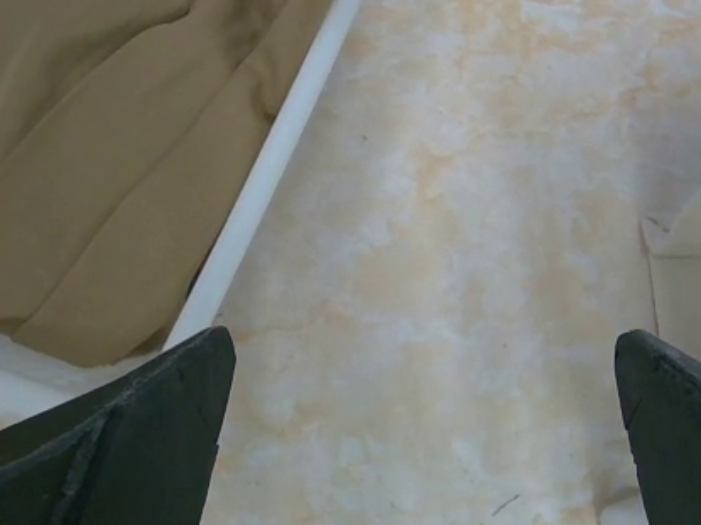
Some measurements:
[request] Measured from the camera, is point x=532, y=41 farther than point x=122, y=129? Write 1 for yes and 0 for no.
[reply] 1
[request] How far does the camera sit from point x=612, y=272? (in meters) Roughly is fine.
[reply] 0.40 meters
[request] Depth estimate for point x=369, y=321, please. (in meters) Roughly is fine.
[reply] 0.39 meters
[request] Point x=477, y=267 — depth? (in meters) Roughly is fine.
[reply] 0.40 meters
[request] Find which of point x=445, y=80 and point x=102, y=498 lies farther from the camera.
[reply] point x=445, y=80
